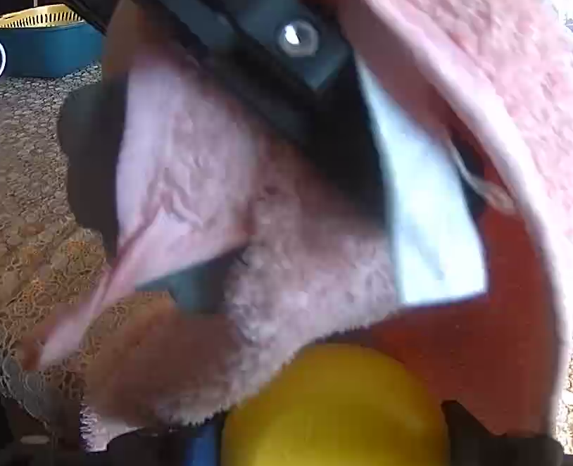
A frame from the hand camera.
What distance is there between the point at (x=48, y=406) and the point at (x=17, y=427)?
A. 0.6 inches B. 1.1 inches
B.
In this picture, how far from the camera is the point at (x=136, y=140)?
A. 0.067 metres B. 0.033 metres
A.
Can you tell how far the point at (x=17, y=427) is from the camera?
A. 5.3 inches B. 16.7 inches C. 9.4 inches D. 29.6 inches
C.
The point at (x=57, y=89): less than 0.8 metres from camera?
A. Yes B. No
A.
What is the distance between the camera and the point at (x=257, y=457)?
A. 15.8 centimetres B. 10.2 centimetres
B.
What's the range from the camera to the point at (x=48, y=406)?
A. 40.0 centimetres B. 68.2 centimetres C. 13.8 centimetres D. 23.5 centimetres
D.
